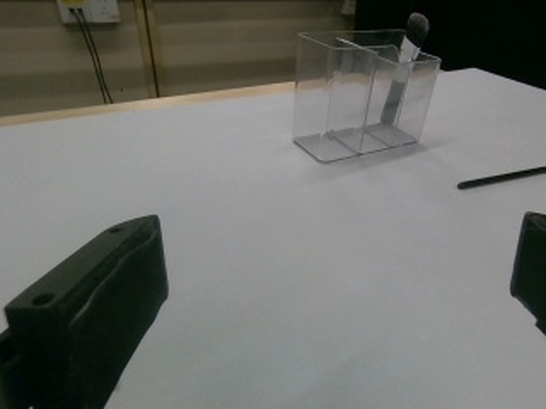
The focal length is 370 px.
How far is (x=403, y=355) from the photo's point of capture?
17.6 centimetres

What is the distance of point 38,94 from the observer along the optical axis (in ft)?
4.19

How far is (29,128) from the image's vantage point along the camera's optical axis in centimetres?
37.5

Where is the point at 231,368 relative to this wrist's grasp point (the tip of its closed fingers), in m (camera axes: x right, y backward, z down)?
(-0.037, -0.058, 0.068)

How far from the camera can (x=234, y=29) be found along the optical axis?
1517 mm

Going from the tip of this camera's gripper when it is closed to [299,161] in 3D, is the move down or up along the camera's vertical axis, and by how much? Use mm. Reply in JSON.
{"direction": "up", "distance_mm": 47}

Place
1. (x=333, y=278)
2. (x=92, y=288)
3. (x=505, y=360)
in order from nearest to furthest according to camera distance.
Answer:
(x=92, y=288) → (x=505, y=360) → (x=333, y=278)

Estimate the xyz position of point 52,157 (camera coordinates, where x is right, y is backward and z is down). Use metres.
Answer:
(-0.187, -0.329, -0.040)

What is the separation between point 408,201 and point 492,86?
41.7 cm

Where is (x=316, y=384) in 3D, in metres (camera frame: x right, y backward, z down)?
(0.020, -0.164, 0.081)

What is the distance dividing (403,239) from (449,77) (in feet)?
1.52

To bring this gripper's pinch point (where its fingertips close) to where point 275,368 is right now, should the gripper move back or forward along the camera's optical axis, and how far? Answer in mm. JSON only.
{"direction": "forward", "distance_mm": 58}

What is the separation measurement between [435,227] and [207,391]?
188 millimetres

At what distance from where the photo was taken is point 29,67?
1226mm

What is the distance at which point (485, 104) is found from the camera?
0.49m

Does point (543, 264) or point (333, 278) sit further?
point (333, 278)

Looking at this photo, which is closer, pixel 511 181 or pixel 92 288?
pixel 92 288

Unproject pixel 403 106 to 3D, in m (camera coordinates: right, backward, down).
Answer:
(0.123, -0.338, -0.092)

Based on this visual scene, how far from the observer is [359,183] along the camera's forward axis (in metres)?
0.31

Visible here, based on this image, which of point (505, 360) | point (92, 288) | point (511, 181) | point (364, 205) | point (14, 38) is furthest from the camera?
point (14, 38)

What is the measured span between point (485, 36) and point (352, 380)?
1.29 meters

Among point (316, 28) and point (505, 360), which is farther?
point (316, 28)

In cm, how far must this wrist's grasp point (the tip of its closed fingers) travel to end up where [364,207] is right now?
17.6

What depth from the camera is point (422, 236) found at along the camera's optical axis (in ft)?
0.83

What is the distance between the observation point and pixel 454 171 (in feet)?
1.09

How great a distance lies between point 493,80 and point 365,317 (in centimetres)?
57.8

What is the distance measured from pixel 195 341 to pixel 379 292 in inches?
4.08
